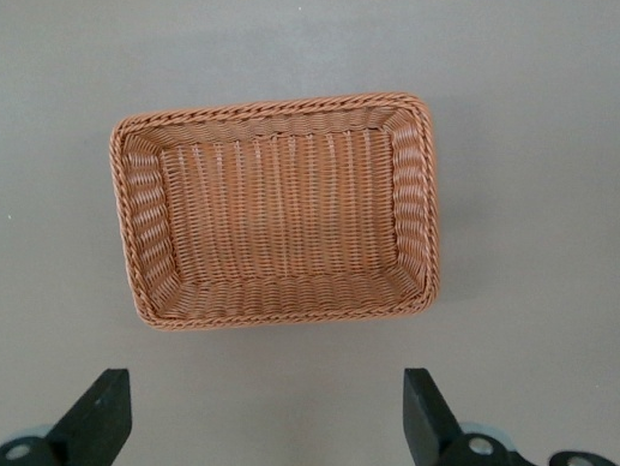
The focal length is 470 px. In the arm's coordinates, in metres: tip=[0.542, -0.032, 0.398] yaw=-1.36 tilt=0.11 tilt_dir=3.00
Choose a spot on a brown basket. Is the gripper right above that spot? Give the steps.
Brown basket: at (268, 213)
Going straight down, the gripper lands at: (302, 190)
Gap right in the picture ≈ -0.041 m
Gap up in the picture ≈ -0.026 m
Picture right, in the arm's axes = (cos(yaw), sin(yaw)) = (cos(-1.36), sin(-1.36)) = (0.209, -0.978)
Picture up, in the arm's axes = (-sin(yaw), cos(yaw)) = (0.978, 0.209)
Move = gap right × picture right + gap up × picture up = -0.041 × (0.209, -0.978) + (-0.026) × (0.978, 0.209) = (-0.034, 0.035) m
New position = tip + move = (0.542, -0.032) + (-0.034, 0.035) = (0.508, 0.003) m
Distance to move = √((-0.034)² + 0.035²) = 0.049 m
Lined up (within 0.02 m)? 0.049 ≥ 0.02, so no
